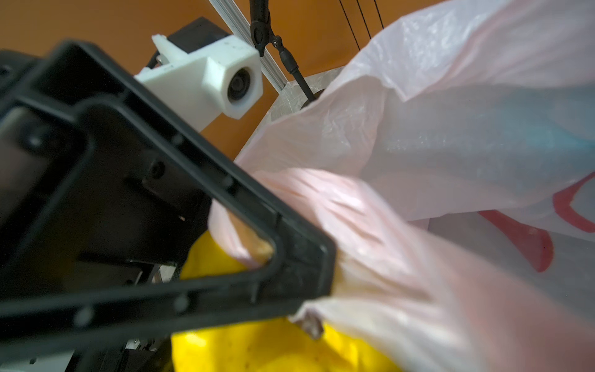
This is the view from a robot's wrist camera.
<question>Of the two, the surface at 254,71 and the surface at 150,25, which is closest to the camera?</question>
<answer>the surface at 254,71</answer>
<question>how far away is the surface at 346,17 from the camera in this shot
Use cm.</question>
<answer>50.1 centimeters</answer>
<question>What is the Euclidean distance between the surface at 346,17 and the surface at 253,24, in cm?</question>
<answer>25.7 centimeters</answer>
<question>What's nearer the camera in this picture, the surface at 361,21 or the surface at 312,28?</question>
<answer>the surface at 361,21</answer>
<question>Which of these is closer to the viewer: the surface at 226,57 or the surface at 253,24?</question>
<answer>the surface at 226,57</answer>
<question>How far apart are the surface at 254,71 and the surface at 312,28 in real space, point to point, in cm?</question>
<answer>56.7 centimeters</answer>
